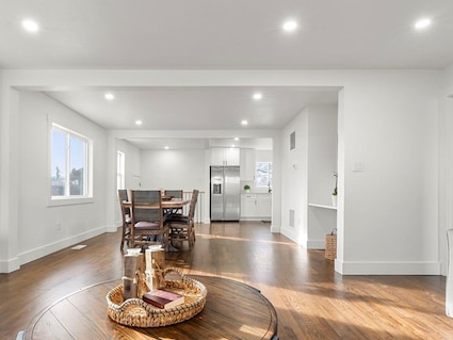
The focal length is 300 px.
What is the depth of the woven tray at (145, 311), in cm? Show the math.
Edges: (108, 317), (206, 287)
Actual span: about 37.7 cm
Span in the image = sqrt((206 - 108)^2 + (317 - 287)^2) = 102 px
Depth = focal length * actual span / span in the image = 300 * 37.7 / 102 = 110.9 cm
